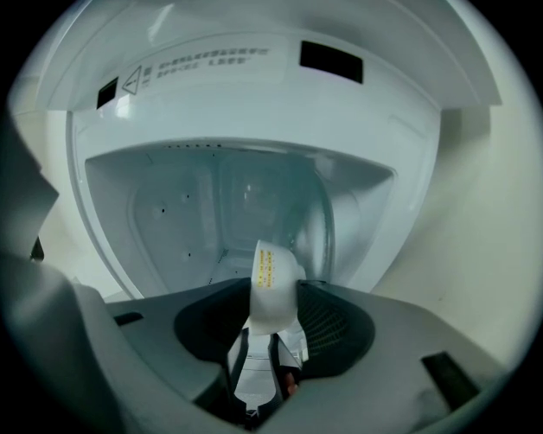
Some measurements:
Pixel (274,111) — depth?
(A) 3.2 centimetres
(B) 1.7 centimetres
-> A
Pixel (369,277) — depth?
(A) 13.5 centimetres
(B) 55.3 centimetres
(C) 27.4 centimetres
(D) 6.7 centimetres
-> D
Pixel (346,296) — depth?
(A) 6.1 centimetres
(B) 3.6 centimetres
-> A
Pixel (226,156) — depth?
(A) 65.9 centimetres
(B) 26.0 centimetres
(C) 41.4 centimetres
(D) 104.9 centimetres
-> B
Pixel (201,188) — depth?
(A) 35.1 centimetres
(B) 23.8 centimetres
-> B
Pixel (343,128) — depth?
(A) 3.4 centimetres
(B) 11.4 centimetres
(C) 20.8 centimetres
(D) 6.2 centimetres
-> A
